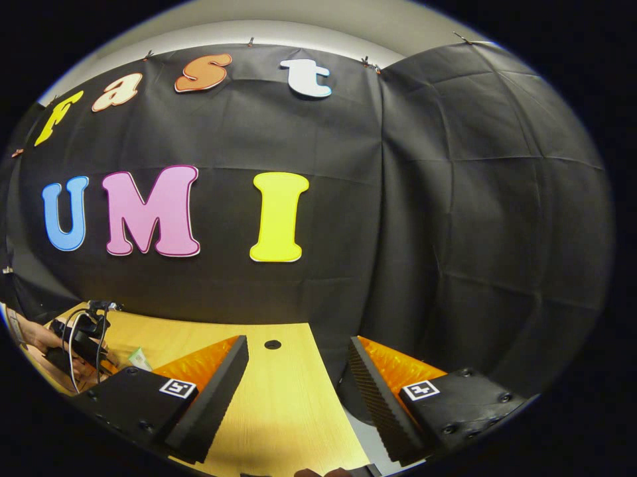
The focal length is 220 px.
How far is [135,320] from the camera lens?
1.750 feet

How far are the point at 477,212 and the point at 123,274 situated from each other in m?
1.145

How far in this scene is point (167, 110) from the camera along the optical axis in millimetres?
440

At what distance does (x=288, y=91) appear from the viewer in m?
0.561

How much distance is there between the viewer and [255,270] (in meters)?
0.641

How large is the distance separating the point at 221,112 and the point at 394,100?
0.652 meters

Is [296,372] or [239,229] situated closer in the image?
[296,372]

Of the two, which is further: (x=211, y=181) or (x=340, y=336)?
(x=340, y=336)

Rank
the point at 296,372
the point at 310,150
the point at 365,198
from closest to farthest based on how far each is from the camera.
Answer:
the point at 296,372 → the point at 310,150 → the point at 365,198

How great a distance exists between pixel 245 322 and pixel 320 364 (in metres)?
0.330

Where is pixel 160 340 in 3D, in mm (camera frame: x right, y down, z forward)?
(-518, 391, 480)

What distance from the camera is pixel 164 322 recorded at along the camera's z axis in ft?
1.934

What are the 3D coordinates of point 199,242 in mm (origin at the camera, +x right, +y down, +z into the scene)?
(-358, 13, 566)

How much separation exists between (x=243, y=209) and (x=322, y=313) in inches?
20.15

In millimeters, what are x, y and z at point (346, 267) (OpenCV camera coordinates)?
(99, 115, 740)

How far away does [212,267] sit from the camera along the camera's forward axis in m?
0.596

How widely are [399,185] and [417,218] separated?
5.78 inches

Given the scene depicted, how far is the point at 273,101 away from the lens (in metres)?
0.555

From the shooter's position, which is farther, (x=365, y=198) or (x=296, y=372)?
(x=365, y=198)

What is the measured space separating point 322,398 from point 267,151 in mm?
790

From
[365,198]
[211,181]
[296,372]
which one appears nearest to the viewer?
[296,372]

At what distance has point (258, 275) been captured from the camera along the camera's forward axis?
64.7cm

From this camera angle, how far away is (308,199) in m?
0.653
